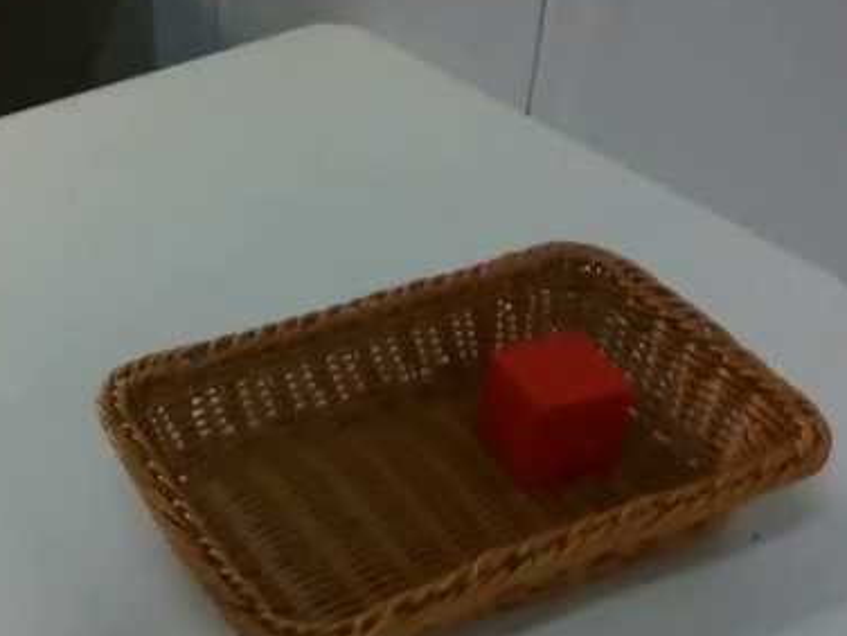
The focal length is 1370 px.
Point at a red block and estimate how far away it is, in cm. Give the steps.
Pixel: (553, 402)
Endpoints: (478, 426), (632, 393)
Size in the image = √((632 − 478)² + (426 − 393)²) = 157 px
Real size ≈ 7.5 cm
Distance = focal length × real size / size in the image = 1370 × 7.5 / 157 = 65.4 cm
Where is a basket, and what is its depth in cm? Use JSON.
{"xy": [302, 454], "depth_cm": 67.7}
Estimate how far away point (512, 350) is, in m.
0.65
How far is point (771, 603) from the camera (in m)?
0.62
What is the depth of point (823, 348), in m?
0.77
